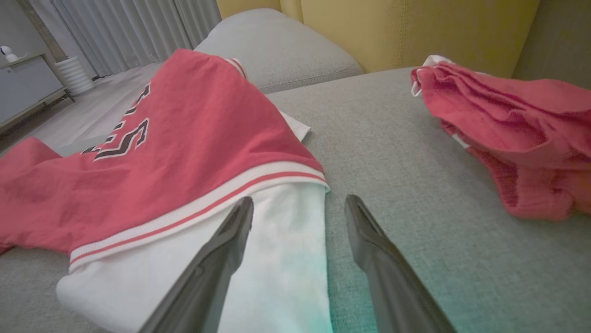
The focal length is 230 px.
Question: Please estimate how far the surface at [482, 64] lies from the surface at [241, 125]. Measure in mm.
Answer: Approximately 547 mm.

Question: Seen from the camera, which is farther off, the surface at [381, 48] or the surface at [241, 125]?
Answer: The surface at [381, 48].

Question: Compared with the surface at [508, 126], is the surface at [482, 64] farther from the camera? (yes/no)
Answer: Yes.

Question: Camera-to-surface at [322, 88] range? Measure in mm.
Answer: Approximately 322 mm.

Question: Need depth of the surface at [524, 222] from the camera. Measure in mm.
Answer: Approximately 122 mm.

